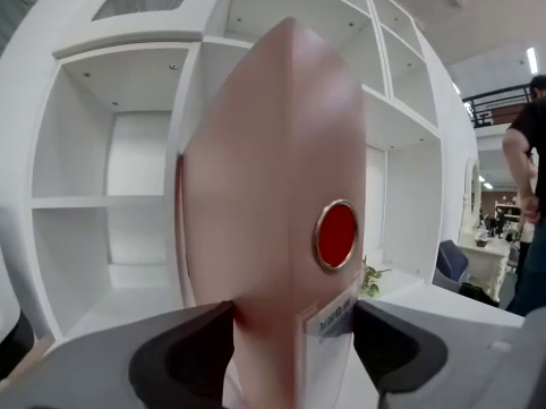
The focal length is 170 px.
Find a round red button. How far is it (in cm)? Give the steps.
Pixel: (338, 233)
Edges: (335, 201), (335, 271)
Span in the image = 271 − 201 = 70 px
Real span ≈ 2.5 cm
Distance = focal length × real span / span in the image = 170 × 2.5 / 70 = 6.1 cm
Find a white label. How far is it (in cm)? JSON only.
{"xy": [330, 323], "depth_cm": 6.1}
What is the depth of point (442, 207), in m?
0.463
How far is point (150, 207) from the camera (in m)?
0.366
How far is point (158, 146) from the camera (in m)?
0.357
